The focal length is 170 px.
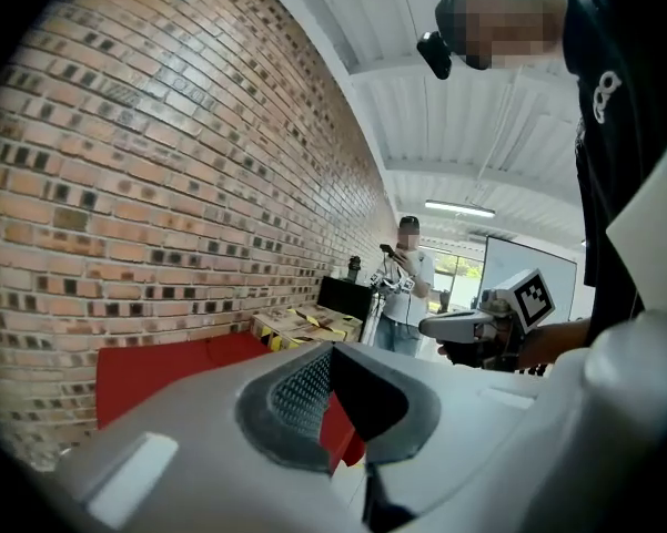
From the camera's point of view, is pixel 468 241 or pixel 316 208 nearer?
pixel 316 208

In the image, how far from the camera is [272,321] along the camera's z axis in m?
0.782

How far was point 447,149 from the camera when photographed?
170.9cm

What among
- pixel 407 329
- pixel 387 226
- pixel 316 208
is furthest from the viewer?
pixel 387 226

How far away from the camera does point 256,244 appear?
28.83 inches

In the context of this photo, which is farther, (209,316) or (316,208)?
(316,208)

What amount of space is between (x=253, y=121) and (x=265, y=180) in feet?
0.875

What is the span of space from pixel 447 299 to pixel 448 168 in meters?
3.911

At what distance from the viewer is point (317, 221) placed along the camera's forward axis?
1.115m

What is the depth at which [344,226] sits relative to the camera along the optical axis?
149.2cm

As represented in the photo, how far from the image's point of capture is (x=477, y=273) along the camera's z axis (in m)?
4.091

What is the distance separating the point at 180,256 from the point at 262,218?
0.384m

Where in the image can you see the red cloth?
(155, 369)

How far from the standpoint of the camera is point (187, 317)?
0.502 meters

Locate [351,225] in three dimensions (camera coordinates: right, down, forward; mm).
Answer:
(174, -402, 1606)

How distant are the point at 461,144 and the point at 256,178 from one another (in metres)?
2.449

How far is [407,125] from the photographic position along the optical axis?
1569 mm

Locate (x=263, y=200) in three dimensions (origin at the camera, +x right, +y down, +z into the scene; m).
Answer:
(-0.320, -0.305, 0.704)
